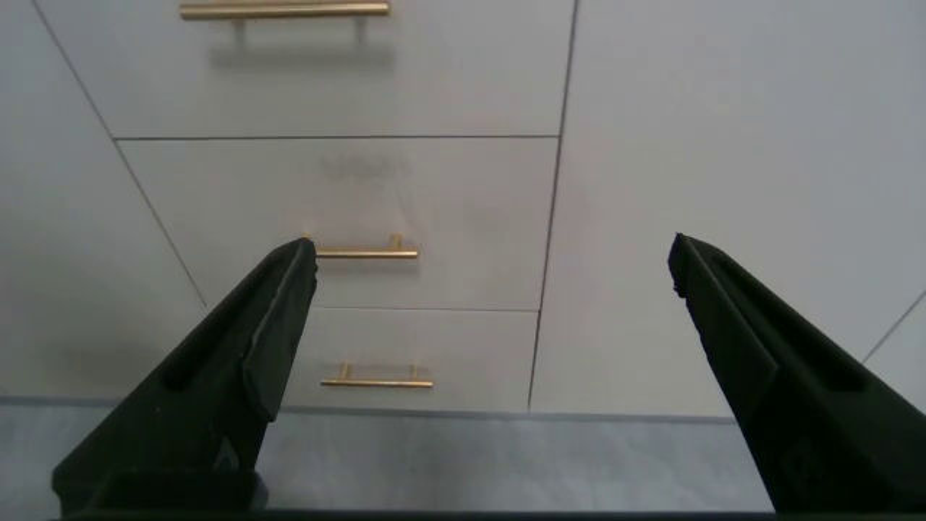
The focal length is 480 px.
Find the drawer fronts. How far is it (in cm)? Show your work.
Pixel: (362, 217)
Edges: (164, 225), (547, 225)
Size in pixels = 547 - 164 = 383 px
Real size ~ 40.5 cm
Depth = focal length * real size / size in pixels = 480 * 40.5 / 383 = 50.8 cm
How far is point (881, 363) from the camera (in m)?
0.654
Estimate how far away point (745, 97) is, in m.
0.392
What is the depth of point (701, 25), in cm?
35.4
